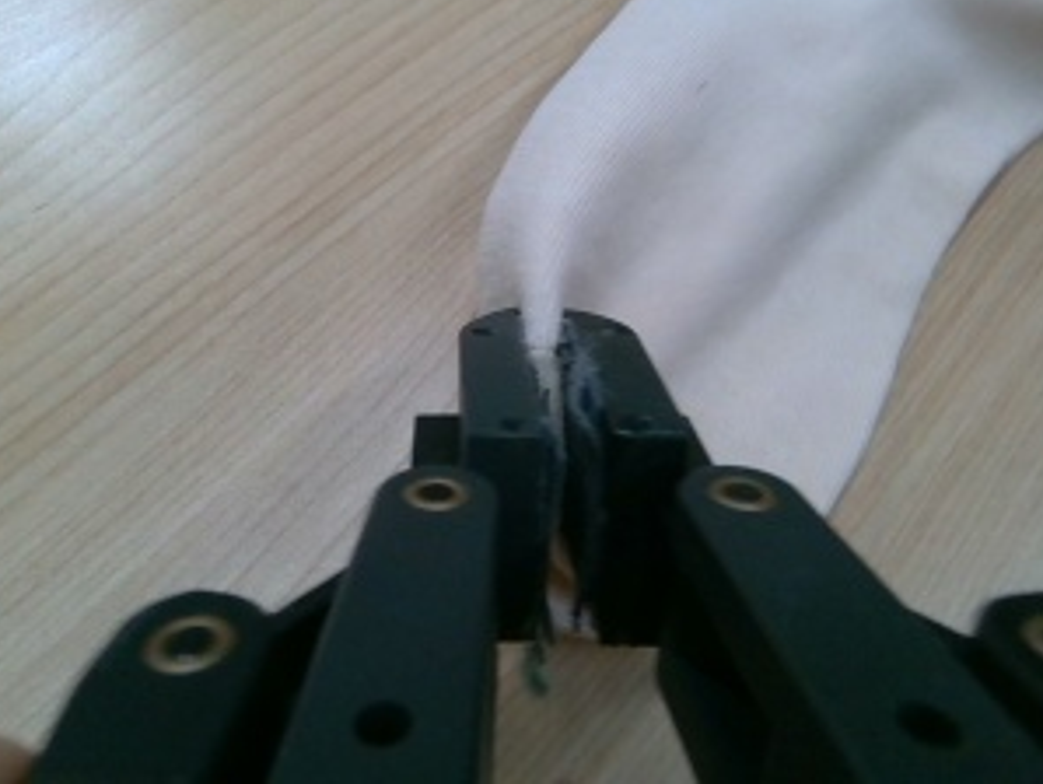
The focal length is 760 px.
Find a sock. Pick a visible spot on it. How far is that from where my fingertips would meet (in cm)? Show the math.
Where the fingertips would meet: at (530, 414), depth ~ 11.4 cm
Sock: at (761, 152), depth ~ 13.4 cm
Ahead = object depth - fingertip depth = 13.4 - 11.4 = 2.0 cm
Right of the fingertips ~ 4.3 cm
Down from the fingertips ~ -4.5 cm
Total distance = sqrt(ahead**2 + right**2 + down**2) = sqrt(2.0**2 + 4.3**2 + (-4.5)**2) = 6.5 cm
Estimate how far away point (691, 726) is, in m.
0.072
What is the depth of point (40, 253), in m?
0.132
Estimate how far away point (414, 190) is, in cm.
14.2
